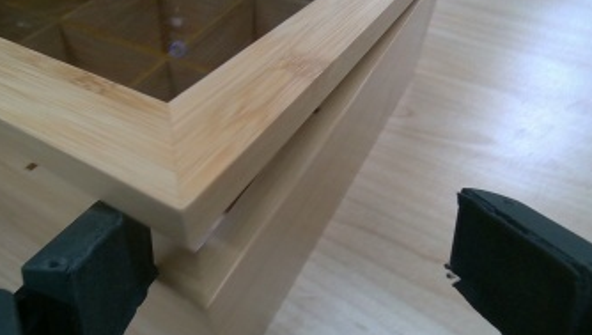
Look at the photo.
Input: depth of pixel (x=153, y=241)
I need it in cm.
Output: 8.5 centimetres.
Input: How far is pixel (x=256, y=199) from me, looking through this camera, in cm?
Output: 9.8 centimetres.
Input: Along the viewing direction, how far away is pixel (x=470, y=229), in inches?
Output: 3.5 inches.
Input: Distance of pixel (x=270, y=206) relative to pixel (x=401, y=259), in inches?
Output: 4.3 inches.
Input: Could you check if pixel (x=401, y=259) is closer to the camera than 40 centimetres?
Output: Yes.
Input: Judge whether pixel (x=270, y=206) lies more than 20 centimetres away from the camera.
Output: No.
